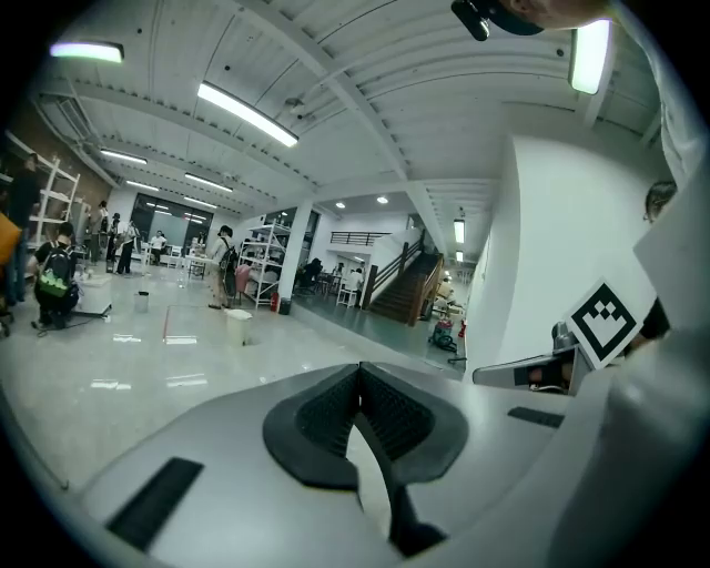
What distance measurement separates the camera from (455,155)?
1651mm

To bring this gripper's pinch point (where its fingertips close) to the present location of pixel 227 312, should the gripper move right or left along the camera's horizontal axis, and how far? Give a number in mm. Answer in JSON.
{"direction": "left", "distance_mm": 1579}

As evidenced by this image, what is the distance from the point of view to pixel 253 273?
3.570 meters

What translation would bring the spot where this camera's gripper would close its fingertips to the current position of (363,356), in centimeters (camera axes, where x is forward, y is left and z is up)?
(226.0, -8.4, -108.0)

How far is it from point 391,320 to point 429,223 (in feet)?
8.047

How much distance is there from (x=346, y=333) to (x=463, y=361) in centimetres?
183.2

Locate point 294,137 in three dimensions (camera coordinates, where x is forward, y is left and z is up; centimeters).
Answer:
(143.6, 68.0, 156.4)

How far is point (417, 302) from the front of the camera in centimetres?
381.7

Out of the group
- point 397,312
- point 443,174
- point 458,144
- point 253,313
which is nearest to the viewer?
point 458,144

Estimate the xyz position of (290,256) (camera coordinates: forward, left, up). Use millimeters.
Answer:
(3638, 1517, 539)

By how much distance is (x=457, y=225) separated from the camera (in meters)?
2.837

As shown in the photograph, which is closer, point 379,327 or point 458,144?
point 458,144

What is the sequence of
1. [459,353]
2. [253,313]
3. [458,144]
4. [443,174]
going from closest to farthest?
1. [458,144]
2. [443,174]
3. [459,353]
4. [253,313]

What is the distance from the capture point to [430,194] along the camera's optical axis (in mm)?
2688

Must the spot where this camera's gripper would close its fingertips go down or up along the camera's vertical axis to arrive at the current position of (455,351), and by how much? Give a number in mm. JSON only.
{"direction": "down", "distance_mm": 1135}

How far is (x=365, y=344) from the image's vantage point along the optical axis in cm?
240.2

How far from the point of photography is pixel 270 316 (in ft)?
10.185

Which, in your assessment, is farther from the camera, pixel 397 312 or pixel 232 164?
pixel 397 312

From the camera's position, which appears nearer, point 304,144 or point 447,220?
point 304,144

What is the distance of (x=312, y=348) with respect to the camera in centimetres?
227.4

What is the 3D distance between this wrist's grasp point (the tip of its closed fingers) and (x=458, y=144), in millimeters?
2424

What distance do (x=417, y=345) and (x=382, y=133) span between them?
2947 mm

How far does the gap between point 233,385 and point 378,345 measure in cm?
180.4

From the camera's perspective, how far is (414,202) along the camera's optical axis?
109.09 inches

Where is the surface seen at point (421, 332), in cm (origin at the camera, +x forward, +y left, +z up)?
(345.1, -139.2, -113.0)

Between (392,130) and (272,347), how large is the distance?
3071 millimetres

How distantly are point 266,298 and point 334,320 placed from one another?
72.45 inches
